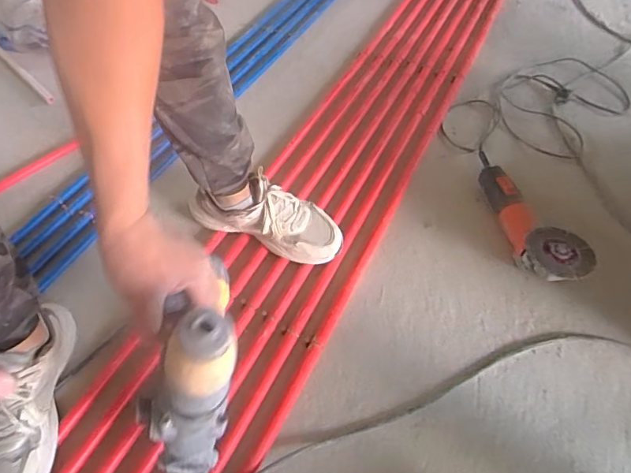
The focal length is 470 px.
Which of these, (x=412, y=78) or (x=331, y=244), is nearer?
(x=331, y=244)

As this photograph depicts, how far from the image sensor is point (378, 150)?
1.046m

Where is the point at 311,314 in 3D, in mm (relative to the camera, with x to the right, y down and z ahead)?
(-11, 124, 804)

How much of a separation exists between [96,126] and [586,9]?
1627mm

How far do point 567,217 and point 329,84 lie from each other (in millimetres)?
634

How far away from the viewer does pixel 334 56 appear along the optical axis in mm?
1301

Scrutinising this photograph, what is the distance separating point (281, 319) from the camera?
80.2 centimetres

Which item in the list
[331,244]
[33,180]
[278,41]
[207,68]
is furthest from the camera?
[278,41]

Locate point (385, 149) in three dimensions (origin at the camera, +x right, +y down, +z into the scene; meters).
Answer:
(0.151, -0.198, 1.041)

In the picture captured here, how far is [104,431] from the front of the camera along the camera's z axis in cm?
66.8

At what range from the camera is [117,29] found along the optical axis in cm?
33.1

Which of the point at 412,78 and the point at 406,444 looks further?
the point at 412,78

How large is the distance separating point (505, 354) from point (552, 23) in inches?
44.44

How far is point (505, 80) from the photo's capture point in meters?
1.230

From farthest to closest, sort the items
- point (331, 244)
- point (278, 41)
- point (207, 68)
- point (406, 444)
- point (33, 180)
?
point (278, 41) > point (33, 180) > point (331, 244) > point (406, 444) > point (207, 68)

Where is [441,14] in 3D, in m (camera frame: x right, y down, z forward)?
(0.383, -0.687, 1.412)

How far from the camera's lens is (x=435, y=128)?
1.080 m

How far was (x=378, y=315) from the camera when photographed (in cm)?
82.2

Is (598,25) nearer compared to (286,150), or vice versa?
(286,150)

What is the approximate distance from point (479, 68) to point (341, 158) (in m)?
0.533

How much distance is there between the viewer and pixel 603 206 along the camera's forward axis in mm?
997

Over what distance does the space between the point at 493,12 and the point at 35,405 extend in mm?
1504

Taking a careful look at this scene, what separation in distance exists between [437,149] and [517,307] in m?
0.374
